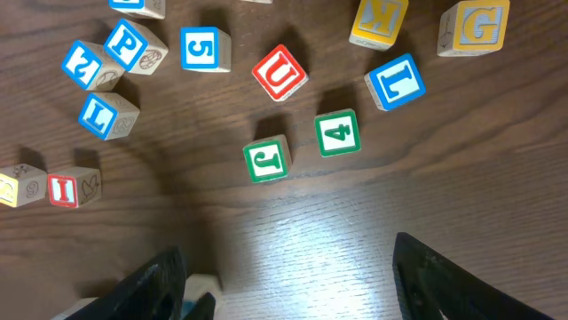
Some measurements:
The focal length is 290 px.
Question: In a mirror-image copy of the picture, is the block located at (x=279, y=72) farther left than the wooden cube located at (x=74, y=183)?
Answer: yes

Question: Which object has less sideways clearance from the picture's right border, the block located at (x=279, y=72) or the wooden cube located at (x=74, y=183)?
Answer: the block

